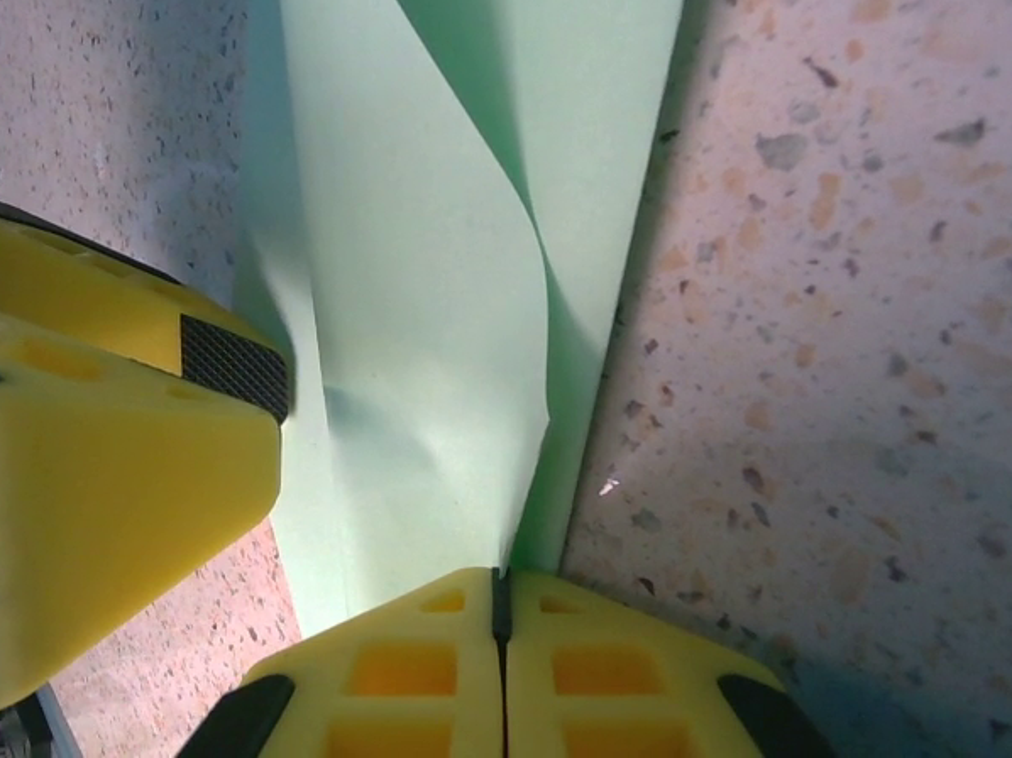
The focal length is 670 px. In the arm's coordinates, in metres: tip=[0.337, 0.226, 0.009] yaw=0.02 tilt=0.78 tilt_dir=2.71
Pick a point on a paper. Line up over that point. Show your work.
Paper: pixel (452, 107)
Going straight down, the gripper lands at: (518, 596)
Offset right in the picture: about -0.010 m
Offset up in the picture: about 0.069 m
Picture right, in the arm's axes = (cos(yaw), sin(yaw)) = (cos(0.02), sin(0.02)) = (1.000, 0.020)
Picture up, in the arm's axes = (-sin(yaw), cos(yaw)) = (-0.020, 1.000)
Move = offset right * picture right + offset up * picture up = -0.010 * (1.000, 0.020) + 0.069 * (-0.020, 1.000) = (-0.011, 0.069) m
Target = tip + move = (0.337, 0.226) + (-0.011, 0.069) = (0.326, 0.295) m
Distance to move = sqrt((-0.011)^2 + 0.069^2) = 0.070 m
Lined up already (within 0.02 m)? 0.070 >= 0.02, so no
